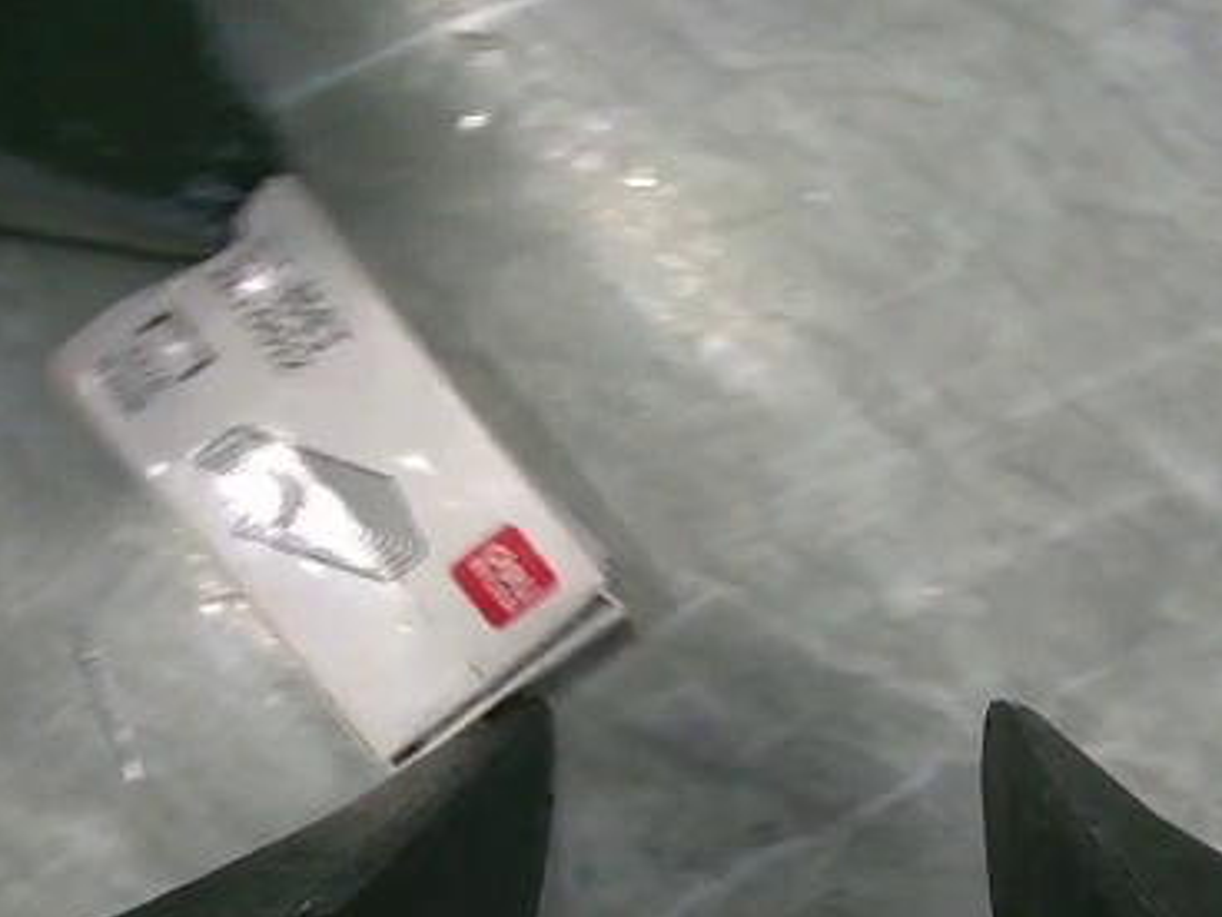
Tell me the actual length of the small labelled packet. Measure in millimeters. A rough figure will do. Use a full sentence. Along its longest axis, the small labelled packet measures 55 millimeters.
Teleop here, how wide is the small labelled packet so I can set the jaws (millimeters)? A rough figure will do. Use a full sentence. To grasp the small labelled packet, the gripper must open about 30 millimeters.
